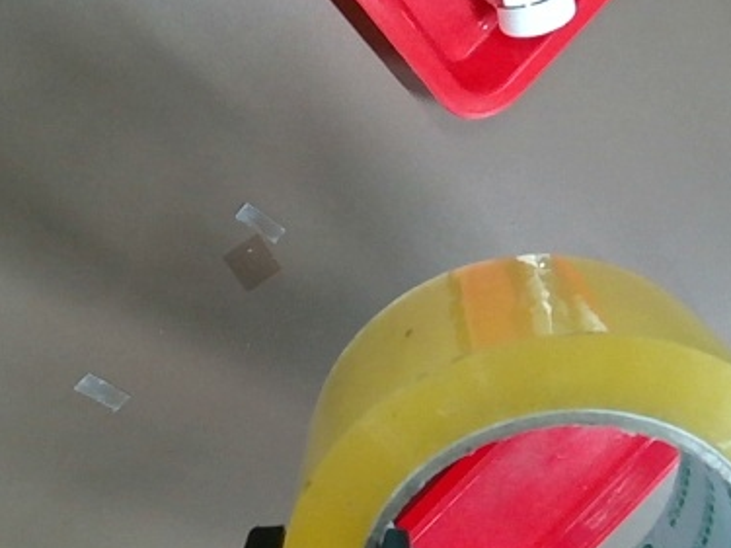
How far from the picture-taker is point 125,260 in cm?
39.3

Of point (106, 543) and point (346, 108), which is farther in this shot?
point (106, 543)

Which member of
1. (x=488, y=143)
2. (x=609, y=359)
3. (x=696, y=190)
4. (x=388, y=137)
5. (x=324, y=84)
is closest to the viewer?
(x=609, y=359)

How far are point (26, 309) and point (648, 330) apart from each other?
33.4 centimetres

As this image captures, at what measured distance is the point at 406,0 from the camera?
1.276 ft

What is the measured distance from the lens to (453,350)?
0.131 metres

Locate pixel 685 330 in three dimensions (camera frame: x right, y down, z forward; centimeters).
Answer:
(5.8, 1.0, 13.5)

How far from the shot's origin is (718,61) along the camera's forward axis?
0.524m

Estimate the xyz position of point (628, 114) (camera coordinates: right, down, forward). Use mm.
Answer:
(178, -108, 509)

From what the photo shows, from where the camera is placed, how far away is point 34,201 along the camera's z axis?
0.357 m

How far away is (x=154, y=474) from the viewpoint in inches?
18.68

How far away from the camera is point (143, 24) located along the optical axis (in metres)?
0.339

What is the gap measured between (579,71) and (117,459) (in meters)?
0.371

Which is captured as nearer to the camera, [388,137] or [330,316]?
[388,137]

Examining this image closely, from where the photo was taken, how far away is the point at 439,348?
135 millimetres

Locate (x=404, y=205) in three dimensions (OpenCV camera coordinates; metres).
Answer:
(0.024, -0.041, 0.460)

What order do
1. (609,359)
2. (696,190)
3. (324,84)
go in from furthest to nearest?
(696,190) > (324,84) > (609,359)

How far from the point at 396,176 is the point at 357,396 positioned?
12.47 inches

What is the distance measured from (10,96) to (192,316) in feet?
0.500

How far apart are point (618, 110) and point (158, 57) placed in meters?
0.306

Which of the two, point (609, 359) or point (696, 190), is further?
point (696, 190)

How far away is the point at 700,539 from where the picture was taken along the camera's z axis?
171 millimetres

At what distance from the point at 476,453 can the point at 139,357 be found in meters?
0.291
